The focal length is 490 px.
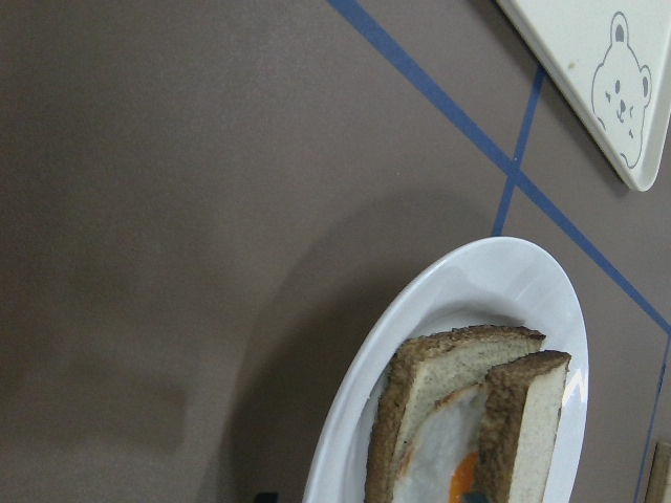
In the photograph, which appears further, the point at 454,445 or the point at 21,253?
the point at 454,445

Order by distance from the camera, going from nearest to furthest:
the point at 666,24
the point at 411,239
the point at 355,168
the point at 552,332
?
the point at 355,168 → the point at 411,239 → the point at 552,332 → the point at 666,24

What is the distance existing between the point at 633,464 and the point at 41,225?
58.7 cm

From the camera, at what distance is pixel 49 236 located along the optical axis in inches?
5.35

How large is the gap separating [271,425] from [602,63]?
0.345 m

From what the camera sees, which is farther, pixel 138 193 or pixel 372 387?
pixel 372 387

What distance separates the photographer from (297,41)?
183mm

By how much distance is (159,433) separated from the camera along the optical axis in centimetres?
16.3

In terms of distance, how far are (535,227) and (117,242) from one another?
25.9cm

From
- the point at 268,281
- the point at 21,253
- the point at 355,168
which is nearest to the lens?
the point at 21,253

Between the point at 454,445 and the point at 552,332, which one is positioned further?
the point at 552,332

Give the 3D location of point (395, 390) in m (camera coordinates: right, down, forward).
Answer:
(0.025, 0.057, 0.206)

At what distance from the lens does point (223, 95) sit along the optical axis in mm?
166

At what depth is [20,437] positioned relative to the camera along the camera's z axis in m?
0.136

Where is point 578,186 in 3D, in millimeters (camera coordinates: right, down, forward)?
(176, -50, 354)

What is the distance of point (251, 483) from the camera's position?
0.616 feet

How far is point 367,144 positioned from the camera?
212 mm

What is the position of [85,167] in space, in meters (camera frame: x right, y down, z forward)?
(-0.072, -0.025, 0.140)

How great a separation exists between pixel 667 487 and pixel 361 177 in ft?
1.881

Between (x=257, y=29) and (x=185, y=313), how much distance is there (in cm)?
10.2

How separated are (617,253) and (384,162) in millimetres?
296

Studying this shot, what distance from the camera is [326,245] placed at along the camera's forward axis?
0.664 ft

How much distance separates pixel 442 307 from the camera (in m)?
0.225
